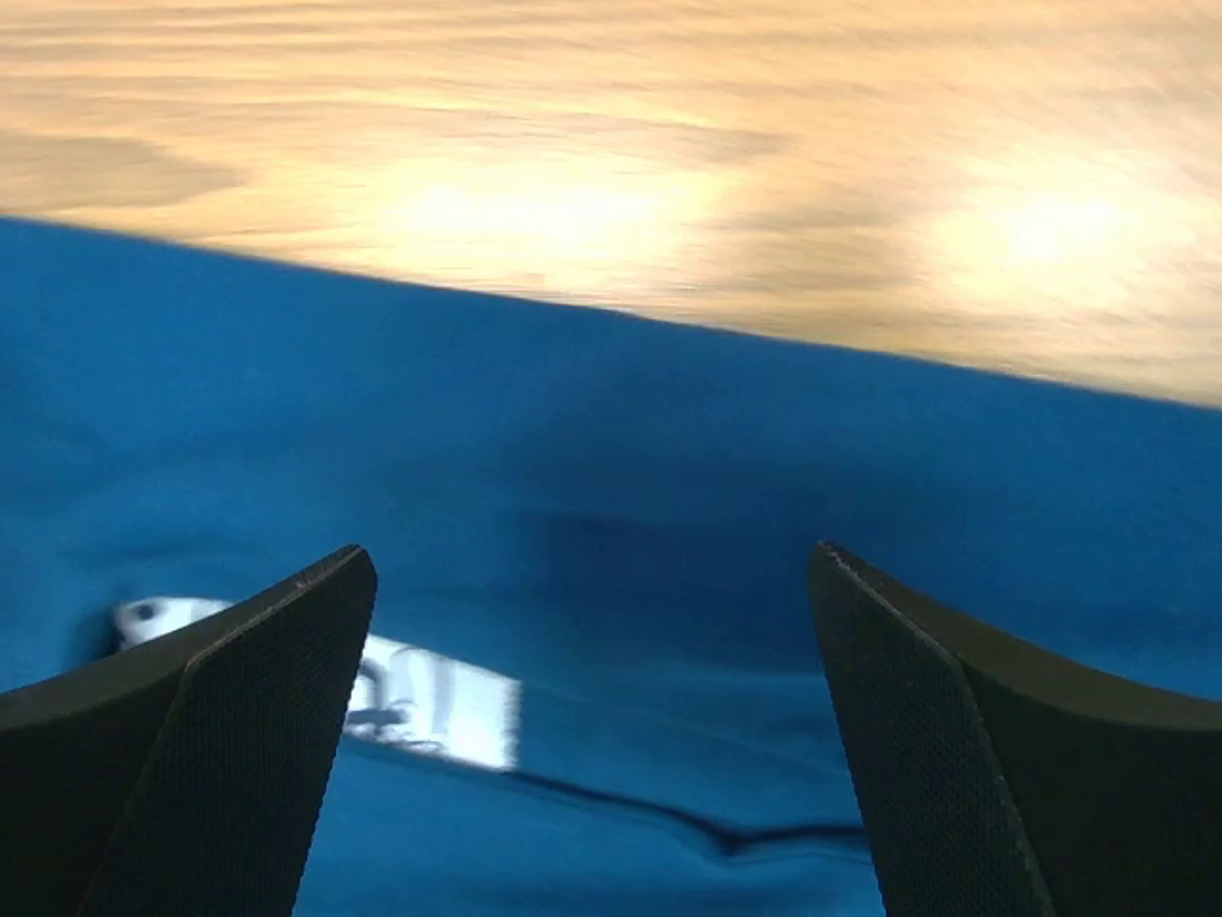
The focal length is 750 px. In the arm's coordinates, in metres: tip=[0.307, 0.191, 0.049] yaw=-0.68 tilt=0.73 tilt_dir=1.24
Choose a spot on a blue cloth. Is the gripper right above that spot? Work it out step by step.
Blue cloth: pixel (669, 478)
Going straight down, the gripper lands at: (634, 516)
Offset right in the picture: about 0.009 m
Offset up in the picture: about 0.010 m
Picture right, in the arm's axes = (cos(yaw), sin(yaw)) = (cos(-0.68), sin(-0.68)) = (0.778, -0.629)
Picture up, in the arm's axes = (-sin(yaw), cos(yaw)) = (0.629, 0.778)
Move = offset right * picture right + offset up * picture up = 0.009 * (0.778, -0.629) + 0.010 * (0.629, 0.778) = (0.013, 0.002) m
Target = tip + move = (0.307, 0.191) + (0.013, 0.002) = (0.320, 0.193) m
Distance to move = sqrt(0.013^2 + 0.002^2) = 0.013 m
Lined up (within 0.02 m)? 0.013 < 0.02, so yes
